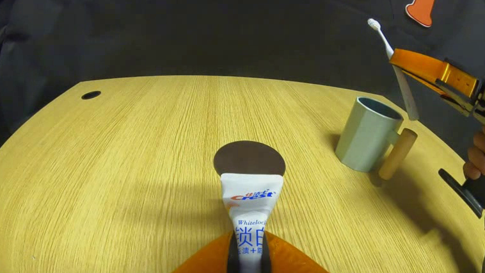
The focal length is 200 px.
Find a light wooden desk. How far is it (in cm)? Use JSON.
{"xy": [107, 180], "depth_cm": 20.5}
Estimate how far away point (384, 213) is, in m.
0.209
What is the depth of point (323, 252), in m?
0.167
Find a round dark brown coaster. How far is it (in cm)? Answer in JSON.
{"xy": [248, 156], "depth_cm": 27.4}
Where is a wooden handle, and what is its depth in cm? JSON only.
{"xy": [398, 154], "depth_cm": 21.4}
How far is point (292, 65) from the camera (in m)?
0.596
